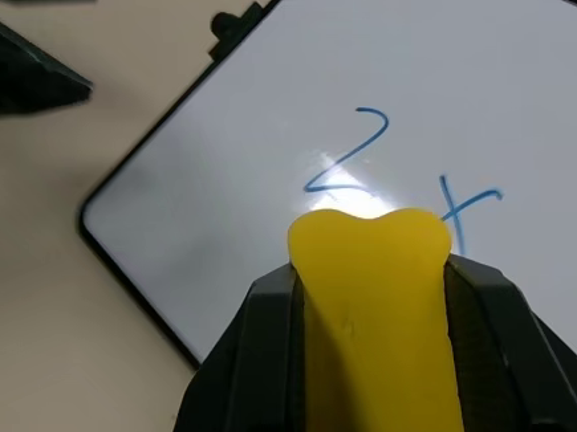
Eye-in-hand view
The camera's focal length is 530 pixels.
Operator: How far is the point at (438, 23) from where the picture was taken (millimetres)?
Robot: That's 215mm.
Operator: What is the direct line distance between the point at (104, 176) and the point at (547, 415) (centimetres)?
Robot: ~22.3cm
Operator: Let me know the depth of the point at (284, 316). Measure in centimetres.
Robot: Its depth is about 7.7cm.
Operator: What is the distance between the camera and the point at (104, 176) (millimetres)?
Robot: I'd say 246mm.
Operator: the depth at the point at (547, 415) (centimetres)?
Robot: It's about 5.9cm away.
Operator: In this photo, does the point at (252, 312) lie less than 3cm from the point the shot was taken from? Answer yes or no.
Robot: no
